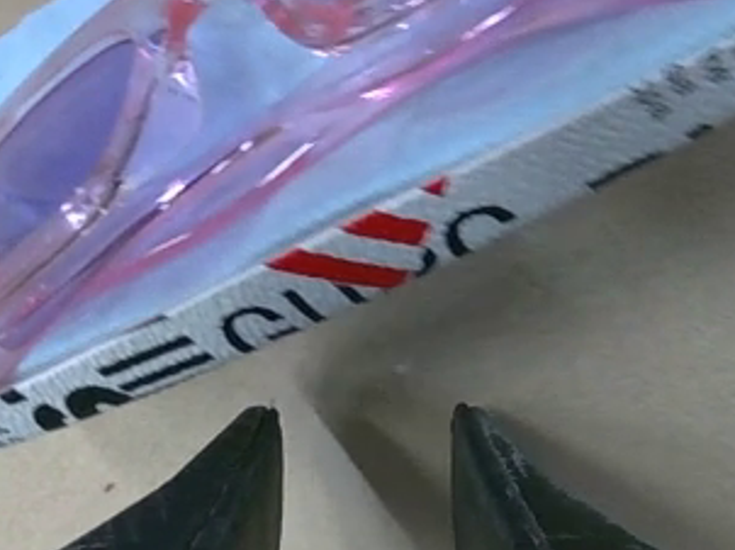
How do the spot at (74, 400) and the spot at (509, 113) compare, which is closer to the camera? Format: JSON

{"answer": "spot at (509, 113)"}

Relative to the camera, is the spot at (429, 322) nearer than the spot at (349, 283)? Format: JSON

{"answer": false}

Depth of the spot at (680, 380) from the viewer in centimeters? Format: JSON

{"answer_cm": 13.8}

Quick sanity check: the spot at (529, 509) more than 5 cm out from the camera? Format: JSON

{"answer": true}

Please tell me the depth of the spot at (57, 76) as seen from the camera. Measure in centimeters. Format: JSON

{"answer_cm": 14.7}

